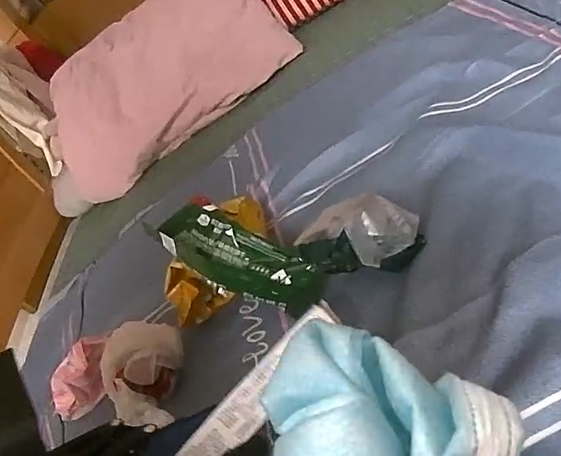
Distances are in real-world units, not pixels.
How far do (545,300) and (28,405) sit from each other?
9.93 inches

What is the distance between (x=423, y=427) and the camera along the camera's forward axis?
0.085 meters

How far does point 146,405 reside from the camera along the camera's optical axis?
1.201 ft

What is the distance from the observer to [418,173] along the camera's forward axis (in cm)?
38.3

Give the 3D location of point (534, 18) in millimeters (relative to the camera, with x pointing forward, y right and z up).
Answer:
(466, 255, 243)

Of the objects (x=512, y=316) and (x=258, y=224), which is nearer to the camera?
(x=512, y=316)

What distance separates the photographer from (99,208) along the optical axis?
1.004 meters

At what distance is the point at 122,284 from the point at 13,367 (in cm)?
44.4

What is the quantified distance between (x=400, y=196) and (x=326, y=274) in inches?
3.58

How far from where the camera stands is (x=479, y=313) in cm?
26.2

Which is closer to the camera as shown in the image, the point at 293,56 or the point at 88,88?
the point at 293,56

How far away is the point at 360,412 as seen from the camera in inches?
3.49

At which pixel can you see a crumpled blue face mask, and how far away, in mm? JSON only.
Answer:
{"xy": [377, 431], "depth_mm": 86}

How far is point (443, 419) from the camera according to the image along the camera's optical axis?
0.287 feet

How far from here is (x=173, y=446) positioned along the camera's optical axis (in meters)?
0.270

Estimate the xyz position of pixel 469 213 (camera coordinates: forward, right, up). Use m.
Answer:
(0.320, 0.125, 0.012)

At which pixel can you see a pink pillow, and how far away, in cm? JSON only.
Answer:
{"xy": [165, 64], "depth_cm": 90.6}

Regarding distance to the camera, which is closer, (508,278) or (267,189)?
(508,278)

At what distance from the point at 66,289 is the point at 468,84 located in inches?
27.00
